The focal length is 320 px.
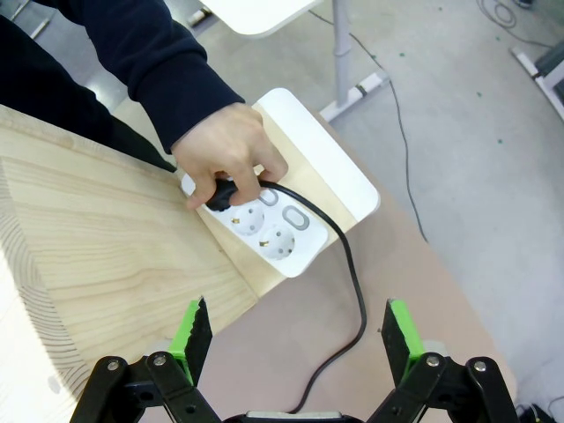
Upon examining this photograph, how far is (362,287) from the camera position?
40.7 centimetres

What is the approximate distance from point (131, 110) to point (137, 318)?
173.8cm

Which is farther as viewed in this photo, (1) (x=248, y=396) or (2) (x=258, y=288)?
(1) (x=248, y=396)

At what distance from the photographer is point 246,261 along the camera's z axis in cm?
37.4

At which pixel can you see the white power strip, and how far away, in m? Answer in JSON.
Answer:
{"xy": [275, 231], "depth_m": 0.340}

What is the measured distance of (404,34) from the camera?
1317 mm

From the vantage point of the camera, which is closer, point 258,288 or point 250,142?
point 250,142

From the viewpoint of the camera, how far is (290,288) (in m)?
0.42

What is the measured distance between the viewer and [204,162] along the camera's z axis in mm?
266

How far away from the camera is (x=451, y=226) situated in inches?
47.20

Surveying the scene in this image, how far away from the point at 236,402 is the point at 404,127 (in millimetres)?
1236

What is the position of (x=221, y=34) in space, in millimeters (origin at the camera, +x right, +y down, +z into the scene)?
(-328, -986, 1503)

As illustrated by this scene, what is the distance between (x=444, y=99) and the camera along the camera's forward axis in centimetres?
125.0

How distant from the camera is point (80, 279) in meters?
0.14

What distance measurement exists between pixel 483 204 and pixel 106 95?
6.979 ft

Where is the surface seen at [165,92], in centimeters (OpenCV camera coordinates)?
(-10.3, -11.0, 25.2)

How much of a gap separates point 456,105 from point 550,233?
29.39 inches

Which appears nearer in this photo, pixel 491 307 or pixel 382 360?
pixel 382 360
